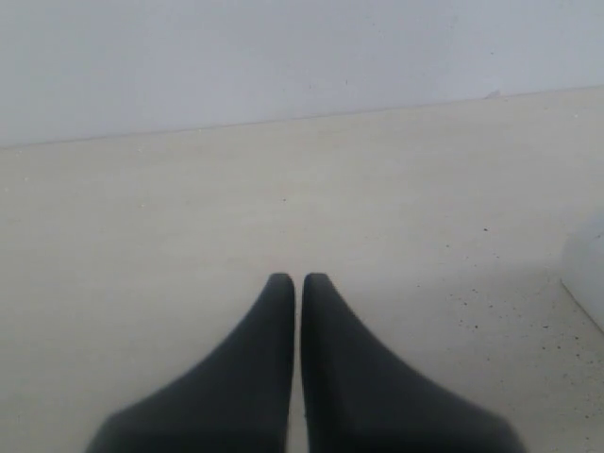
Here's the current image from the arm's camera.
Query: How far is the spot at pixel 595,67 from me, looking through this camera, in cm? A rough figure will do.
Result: Looks like 69 centimeters.
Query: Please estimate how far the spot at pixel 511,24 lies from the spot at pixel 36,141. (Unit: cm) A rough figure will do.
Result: About 69 centimeters, straight-line.
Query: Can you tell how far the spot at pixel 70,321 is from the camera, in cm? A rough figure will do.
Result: Somewhere near 37 centimeters.
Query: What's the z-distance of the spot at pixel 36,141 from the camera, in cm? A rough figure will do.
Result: Maybe 68 centimeters.
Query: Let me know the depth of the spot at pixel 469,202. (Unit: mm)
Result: It's roughly 451 millimeters from the lens.
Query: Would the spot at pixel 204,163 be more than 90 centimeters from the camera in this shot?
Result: No
